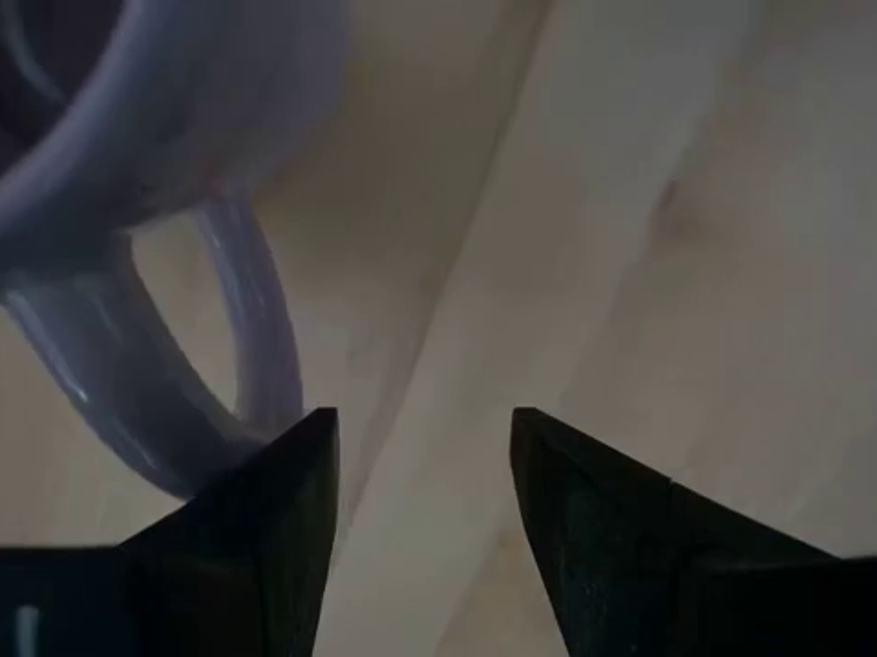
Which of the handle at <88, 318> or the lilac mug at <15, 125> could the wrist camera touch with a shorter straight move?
the handle
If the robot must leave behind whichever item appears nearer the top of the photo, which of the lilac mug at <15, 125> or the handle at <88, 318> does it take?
the handle
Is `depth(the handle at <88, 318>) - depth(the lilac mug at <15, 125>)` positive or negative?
negative
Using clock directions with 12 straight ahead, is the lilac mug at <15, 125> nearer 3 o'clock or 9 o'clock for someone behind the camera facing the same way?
9 o'clock
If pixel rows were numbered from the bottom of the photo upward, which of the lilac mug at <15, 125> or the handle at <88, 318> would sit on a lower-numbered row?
the handle
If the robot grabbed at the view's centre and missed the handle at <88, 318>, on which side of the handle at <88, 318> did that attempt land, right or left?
right
